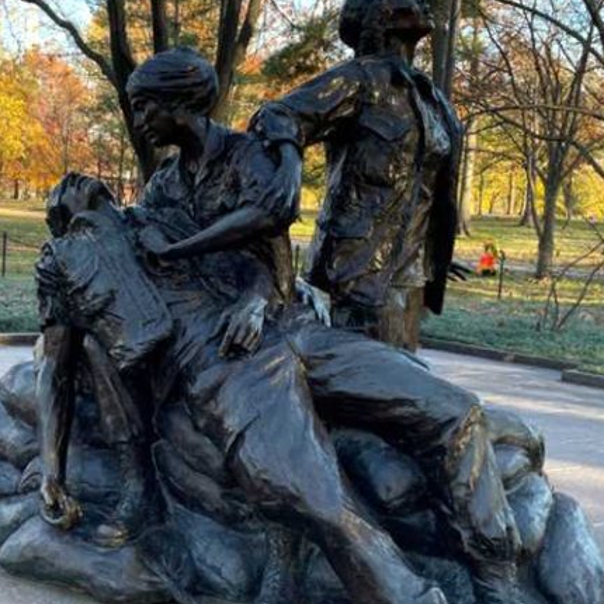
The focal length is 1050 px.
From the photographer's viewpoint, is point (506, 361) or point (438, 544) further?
point (506, 361)

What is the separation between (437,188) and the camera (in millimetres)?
4752

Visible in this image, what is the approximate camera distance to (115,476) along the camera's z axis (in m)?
3.89

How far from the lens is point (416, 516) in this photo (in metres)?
3.47

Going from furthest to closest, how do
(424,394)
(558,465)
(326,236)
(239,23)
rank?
(239,23)
(558,465)
(326,236)
(424,394)

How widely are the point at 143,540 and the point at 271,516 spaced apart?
25.8 inches

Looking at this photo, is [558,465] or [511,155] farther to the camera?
[511,155]

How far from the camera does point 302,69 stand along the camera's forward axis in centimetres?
2047

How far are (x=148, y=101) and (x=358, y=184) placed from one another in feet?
3.74

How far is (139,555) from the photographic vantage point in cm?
353

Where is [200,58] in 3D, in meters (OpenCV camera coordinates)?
(-0.36, -0.86, 3.73)

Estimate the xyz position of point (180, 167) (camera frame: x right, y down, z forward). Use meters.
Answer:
(-0.47, -0.51, 4.03)

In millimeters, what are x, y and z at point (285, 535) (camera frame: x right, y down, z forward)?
(-53, 765, 3389)

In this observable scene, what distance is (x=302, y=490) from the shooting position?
3085 mm

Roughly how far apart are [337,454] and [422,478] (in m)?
0.30

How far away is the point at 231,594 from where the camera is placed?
3.51 meters

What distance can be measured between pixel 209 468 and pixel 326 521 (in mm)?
763

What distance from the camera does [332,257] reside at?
14.9ft

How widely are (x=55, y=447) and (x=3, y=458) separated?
0.72 metres

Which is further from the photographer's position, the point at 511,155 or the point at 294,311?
the point at 511,155

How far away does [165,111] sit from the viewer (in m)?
3.74

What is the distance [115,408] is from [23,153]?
4629cm

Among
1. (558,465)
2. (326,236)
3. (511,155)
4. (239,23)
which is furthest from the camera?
(511,155)
